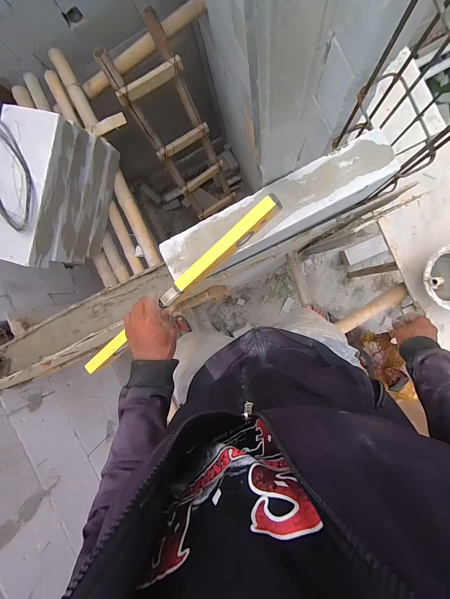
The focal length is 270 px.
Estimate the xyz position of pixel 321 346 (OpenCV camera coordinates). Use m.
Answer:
(0.166, 0.080, 0.453)

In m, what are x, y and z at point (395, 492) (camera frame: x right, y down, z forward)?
(0.109, 0.122, 0.168)

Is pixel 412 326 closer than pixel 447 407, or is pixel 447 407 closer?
pixel 447 407

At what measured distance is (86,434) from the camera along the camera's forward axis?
1196mm

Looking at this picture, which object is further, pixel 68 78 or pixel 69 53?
pixel 69 53

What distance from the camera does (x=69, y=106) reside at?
1.433 m

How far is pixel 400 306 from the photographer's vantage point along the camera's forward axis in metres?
1.154

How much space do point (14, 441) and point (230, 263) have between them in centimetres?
95.2

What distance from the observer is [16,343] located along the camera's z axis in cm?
94.3

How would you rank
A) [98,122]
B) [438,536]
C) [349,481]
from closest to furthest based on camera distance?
[438,536] < [349,481] < [98,122]

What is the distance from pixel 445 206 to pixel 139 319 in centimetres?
129.7

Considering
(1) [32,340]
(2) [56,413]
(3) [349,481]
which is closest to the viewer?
(3) [349,481]

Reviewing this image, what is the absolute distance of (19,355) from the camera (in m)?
0.966

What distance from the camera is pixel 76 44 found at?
1603 mm

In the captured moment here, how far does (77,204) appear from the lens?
1155mm

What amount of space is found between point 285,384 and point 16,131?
1.229 m

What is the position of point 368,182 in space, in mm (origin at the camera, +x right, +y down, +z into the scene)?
(296, -243, 538)

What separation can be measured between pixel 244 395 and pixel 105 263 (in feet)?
4.189

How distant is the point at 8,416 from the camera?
3.206 ft

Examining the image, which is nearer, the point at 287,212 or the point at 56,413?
the point at 287,212

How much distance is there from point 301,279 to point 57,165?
1.093 meters

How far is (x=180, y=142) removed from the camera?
1.843 meters

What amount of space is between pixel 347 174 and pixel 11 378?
1087mm
